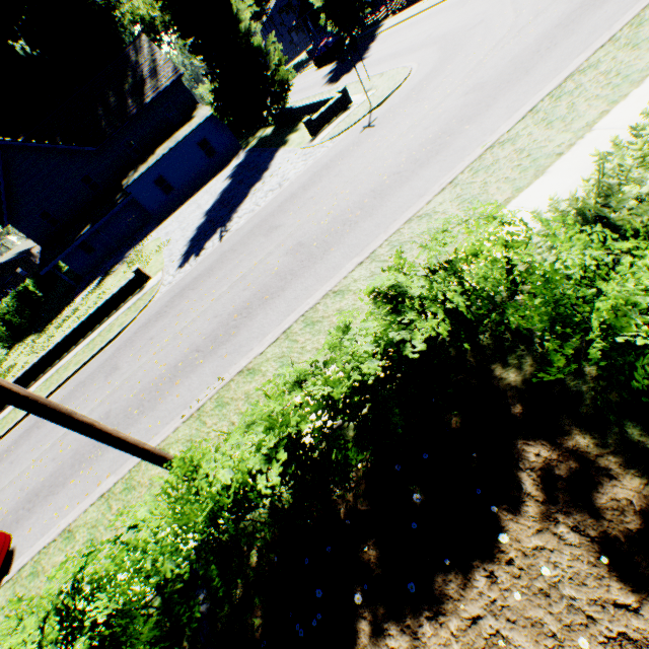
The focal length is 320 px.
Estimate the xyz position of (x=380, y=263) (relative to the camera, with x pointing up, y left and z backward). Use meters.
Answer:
(1.38, -1.26, -7.29)

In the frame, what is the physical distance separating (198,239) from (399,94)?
12.1m

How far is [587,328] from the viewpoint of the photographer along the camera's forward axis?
4012 mm

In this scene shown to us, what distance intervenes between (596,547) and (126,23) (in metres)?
45.7

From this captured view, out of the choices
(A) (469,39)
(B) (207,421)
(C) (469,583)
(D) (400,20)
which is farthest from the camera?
(D) (400,20)

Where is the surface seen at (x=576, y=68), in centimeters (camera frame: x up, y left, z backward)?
(630, -620, -798)

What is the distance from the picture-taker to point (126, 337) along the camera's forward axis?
13.9 m

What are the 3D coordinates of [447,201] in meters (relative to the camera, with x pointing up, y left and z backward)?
(2.81, -2.81, -7.40)

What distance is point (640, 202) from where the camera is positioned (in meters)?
3.79

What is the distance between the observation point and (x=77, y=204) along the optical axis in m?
30.4

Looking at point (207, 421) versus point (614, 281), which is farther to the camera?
point (207, 421)

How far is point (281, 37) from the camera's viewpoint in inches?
2746

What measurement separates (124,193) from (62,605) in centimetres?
3155

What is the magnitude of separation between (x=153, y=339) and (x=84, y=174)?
27.6m

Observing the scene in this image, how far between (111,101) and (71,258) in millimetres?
15042

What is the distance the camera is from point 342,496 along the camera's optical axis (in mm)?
4523

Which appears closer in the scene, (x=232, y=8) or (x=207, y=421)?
(x=207, y=421)

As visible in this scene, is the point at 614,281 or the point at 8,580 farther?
the point at 8,580

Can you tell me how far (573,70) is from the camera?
26.2 ft

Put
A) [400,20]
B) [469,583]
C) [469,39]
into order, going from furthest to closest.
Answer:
1. [400,20]
2. [469,39]
3. [469,583]

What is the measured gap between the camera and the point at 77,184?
29.8 meters

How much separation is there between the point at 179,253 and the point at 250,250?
778cm

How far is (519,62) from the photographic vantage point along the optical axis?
1012cm
